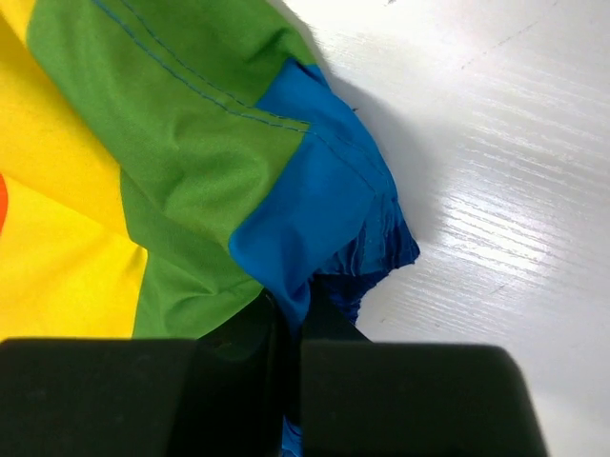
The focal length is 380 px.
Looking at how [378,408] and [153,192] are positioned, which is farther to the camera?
[153,192]

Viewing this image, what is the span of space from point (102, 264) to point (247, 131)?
0.100 m

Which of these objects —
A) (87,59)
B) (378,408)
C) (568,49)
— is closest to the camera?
(378,408)

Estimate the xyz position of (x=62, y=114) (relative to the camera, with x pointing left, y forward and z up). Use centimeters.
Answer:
(9.3, 14.0, 4.3)

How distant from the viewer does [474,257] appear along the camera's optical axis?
0.470ft

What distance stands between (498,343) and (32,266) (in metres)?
0.218

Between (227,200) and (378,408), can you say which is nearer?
(378,408)

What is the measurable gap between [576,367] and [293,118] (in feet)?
0.520

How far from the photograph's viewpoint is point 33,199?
0.539 ft

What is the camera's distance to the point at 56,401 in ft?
0.101

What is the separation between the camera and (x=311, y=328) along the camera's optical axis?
85mm

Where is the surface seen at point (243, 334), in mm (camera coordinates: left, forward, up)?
(14, 82, -23)

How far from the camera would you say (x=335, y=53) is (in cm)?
11.6

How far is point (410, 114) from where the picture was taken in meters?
0.120

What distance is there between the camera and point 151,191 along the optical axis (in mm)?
135

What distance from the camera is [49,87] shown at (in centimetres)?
13.8

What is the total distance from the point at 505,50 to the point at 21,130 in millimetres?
171
